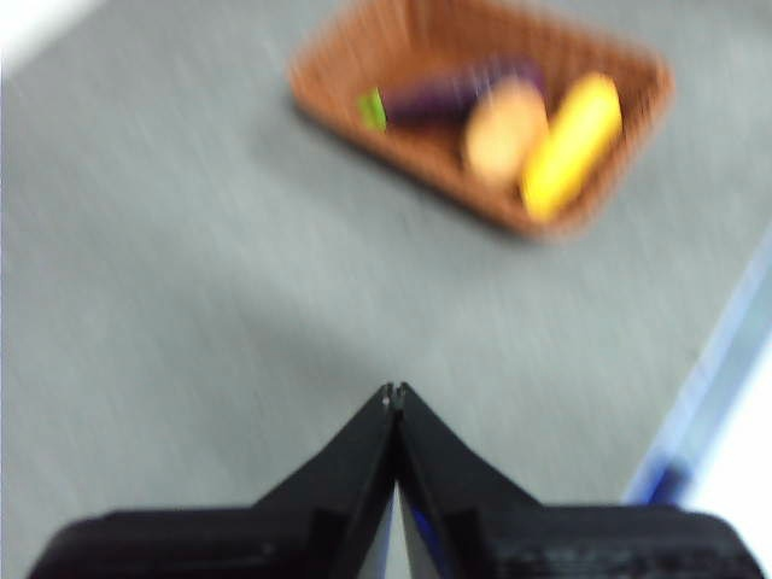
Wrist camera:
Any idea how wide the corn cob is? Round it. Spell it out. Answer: Five centimetres.
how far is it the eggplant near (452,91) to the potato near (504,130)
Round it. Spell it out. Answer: Eight centimetres.
